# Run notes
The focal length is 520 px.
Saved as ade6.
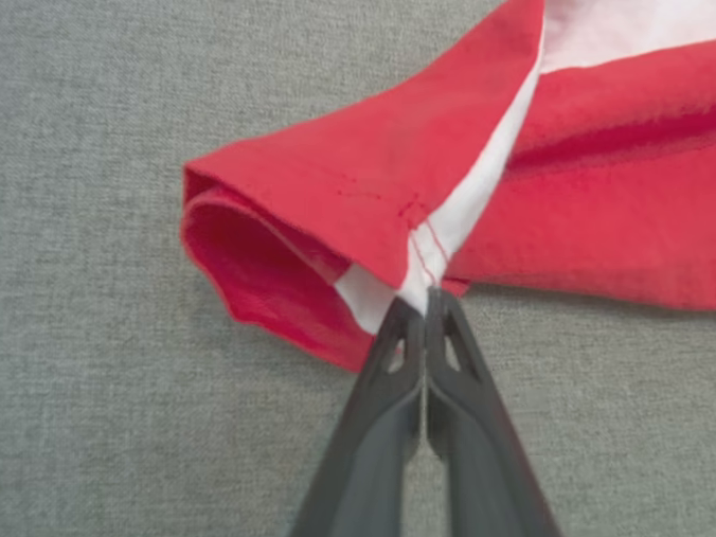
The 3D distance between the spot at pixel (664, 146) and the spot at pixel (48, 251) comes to 6.9 inches.
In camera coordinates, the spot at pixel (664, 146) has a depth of 6.0 inches.
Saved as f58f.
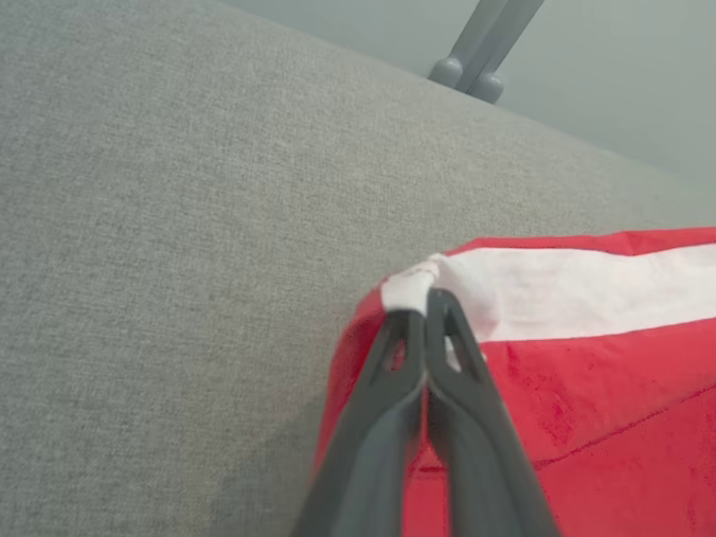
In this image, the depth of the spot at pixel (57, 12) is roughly 10.8 inches.
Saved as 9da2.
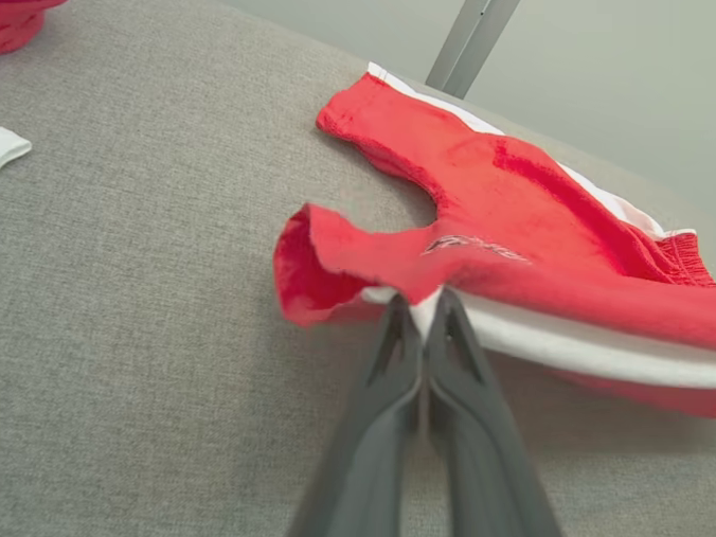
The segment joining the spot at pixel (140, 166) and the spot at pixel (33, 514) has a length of 6.2 inches.
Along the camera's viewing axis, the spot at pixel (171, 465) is 7.1 inches out.
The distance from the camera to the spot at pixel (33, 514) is 6.3 inches.
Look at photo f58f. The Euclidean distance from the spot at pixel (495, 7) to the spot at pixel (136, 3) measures 18.4 inches.
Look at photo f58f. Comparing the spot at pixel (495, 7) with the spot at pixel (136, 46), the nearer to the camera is the spot at pixel (136, 46).
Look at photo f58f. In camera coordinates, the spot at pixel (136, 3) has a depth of 12.0 inches.
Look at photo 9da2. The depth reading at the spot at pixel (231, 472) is 7.3 inches.
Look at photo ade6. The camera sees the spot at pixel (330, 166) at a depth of 4.2 inches.
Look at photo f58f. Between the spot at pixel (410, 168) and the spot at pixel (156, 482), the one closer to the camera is the spot at pixel (156, 482).
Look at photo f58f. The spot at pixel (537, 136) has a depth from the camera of 16.2 inches.
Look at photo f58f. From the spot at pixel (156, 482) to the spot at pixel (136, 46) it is 8.7 inches.
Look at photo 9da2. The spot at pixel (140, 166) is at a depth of 10.1 inches.
